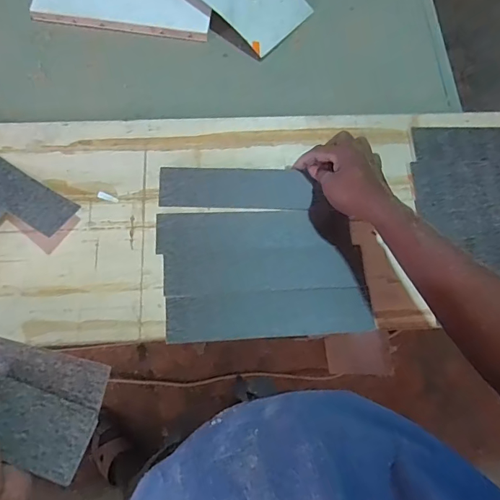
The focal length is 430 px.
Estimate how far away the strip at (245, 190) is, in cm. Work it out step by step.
Edge pixels: (159, 186), (313, 190)
Physical span: about 21.2 cm
Span in the image = sqrt((313 - 159)^2 + (190 - 186)^2) = 154 px
Depth = focal length * physical span / span in the image = 430 * 21.2 / 154 = 59.2 cm
